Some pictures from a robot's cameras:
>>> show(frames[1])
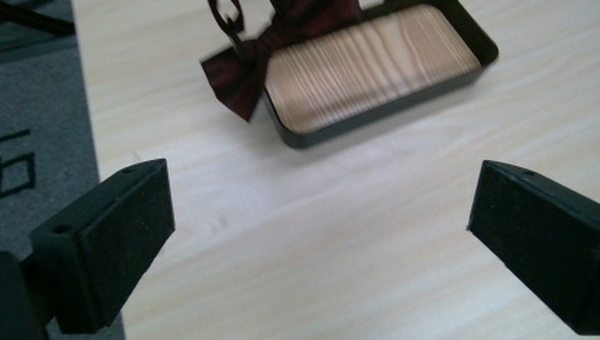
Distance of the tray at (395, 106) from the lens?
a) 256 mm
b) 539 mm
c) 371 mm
a
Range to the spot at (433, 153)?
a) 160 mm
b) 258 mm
b
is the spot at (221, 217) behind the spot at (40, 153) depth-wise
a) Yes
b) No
b
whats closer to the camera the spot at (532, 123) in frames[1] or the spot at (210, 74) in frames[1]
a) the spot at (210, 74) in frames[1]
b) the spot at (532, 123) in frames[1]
a
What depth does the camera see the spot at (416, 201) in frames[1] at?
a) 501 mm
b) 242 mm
b
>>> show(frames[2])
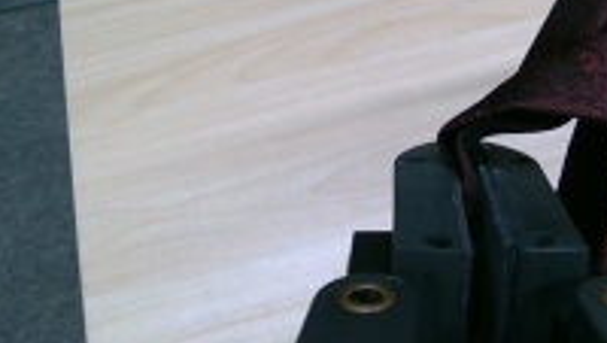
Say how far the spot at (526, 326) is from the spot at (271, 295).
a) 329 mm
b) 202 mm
b
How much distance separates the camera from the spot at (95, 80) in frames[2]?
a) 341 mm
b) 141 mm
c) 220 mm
a
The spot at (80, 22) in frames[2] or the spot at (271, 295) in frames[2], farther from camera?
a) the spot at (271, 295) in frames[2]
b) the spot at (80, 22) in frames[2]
b
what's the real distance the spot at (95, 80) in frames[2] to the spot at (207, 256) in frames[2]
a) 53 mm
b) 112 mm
b
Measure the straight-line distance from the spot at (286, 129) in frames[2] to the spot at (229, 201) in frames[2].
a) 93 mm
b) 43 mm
b
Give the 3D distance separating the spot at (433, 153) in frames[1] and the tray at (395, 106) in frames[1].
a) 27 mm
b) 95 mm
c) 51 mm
c
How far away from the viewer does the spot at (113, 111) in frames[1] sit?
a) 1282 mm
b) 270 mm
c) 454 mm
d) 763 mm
b
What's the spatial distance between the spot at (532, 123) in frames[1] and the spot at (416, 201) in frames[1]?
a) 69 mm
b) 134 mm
b
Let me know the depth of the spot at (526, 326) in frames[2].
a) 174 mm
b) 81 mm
b
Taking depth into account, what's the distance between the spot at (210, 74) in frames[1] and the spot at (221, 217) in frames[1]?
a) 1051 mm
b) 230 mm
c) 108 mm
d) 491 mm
c
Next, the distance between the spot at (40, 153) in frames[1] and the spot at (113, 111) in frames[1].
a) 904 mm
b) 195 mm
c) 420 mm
a
